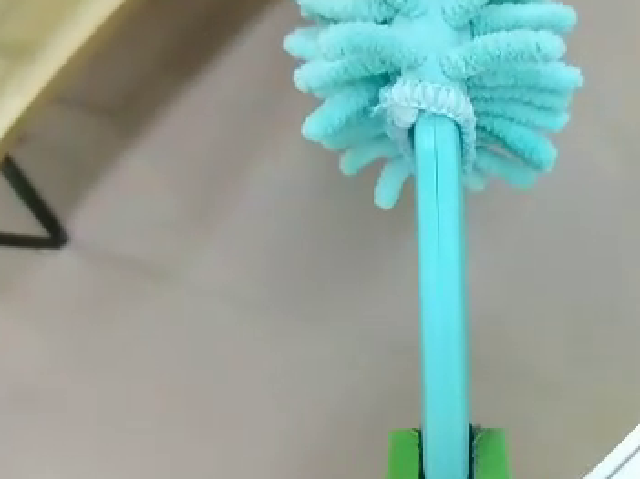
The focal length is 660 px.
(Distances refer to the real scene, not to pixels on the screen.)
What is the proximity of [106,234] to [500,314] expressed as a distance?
29.4 centimetres

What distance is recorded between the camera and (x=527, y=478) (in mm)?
431

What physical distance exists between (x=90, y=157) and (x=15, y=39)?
0.170 meters

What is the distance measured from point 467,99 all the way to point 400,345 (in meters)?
0.341

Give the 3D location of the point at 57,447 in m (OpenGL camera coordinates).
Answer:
(-0.214, -0.160, -0.484)

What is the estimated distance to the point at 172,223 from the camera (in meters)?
0.477

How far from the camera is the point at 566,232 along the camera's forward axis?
436 millimetres

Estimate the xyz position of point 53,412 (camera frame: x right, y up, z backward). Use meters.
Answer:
(-0.214, -0.132, -0.485)

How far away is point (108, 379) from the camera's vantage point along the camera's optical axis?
1.571 ft

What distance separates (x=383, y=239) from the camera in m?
0.454

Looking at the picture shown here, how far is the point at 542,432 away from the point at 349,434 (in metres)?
0.137

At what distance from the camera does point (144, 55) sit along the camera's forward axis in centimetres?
48.8

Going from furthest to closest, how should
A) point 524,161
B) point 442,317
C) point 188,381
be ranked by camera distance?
point 188,381, point 524,161, point 442,317

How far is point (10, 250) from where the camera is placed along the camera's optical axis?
496 millimetres

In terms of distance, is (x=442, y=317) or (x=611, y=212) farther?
(x=611, y=212)

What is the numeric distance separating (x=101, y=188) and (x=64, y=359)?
133 millimetres

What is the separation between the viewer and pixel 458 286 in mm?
125

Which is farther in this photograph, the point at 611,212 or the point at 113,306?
the point at 113,306

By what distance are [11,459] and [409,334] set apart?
34.3 centimetres

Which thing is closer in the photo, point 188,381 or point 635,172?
point 635,172

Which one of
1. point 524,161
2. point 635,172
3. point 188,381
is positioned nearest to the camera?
point 524,161

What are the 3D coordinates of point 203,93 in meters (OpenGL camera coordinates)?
(-0.088, 0.107, -0.479)

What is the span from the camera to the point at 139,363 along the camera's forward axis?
0.476 meters
